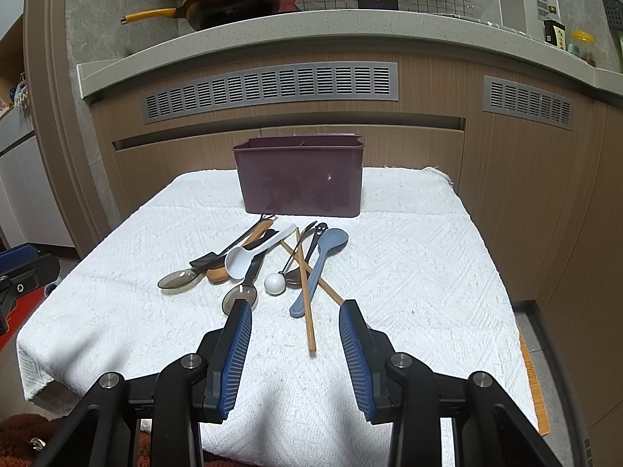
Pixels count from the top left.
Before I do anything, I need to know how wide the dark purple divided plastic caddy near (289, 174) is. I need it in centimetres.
17.9 cm wide.

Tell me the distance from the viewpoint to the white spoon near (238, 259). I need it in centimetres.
That's 31.9 cm.

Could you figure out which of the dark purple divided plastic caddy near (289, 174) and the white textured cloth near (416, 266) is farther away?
That would be the dark purple divided plastic caddy.

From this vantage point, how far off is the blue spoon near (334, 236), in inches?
Its depth is about 13.6 in.

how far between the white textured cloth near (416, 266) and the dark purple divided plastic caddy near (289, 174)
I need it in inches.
About 8.2 in apart.

